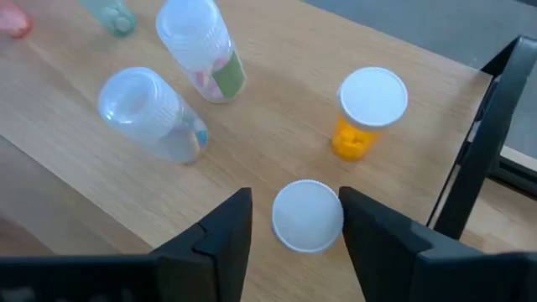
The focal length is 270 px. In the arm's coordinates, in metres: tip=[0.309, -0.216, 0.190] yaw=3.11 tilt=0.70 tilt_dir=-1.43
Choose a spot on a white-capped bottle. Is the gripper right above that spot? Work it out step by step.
White-capped bottle: pixel (308, 215)
Going straight down, the gripper lands at: (300, 197)
Gap right in the picture ≈ 0.003 m
Gap up in the picture ≈ -0.008 m
Picture right, in the arm's axes = (cos(yaw), sin(yaw)) = (cos(3.11), sin(3.11)) = (-1.000, 0.032)
Picture up, in the arm's axes = (-sin(yaw), cos(yaw)) = (-0.032, -1.000)
Move = gap right * picture right + gap up * picture up = 0.003 * (-1.000, 0.032) + (-0.008) * (-0.032, -1.000) = (-0.003, 0.008) m
Goal = tip + move = (0.309, -0.216) + (-0.003, 0.008) = (0.306, -0.208) m
Distance to move = sqrt((-0.003)^2 + 0.008^2) = 0.009 m
Lined up (within 0.02 m)? 0.009 < 0.02, so yes
